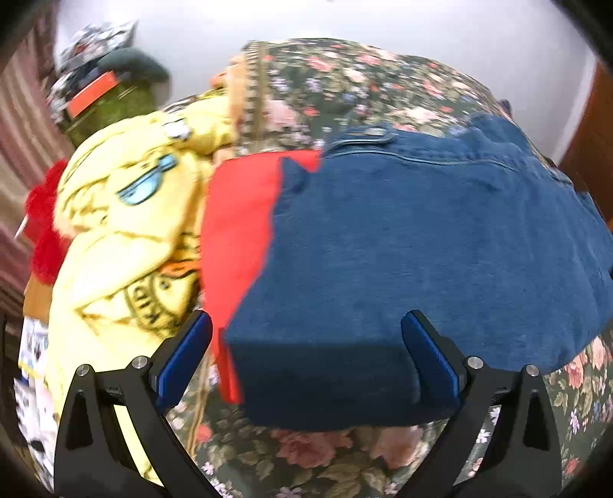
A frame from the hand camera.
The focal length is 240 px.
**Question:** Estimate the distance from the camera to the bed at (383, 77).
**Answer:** about 14.7in

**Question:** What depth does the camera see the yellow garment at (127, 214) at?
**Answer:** about 7.0in

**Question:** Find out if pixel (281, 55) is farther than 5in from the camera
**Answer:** yep

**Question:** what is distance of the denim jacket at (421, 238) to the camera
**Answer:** about 5.2in

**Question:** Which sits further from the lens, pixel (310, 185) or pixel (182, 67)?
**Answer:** pixel (182, 67)

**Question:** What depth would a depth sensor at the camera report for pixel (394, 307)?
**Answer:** about 4.5in

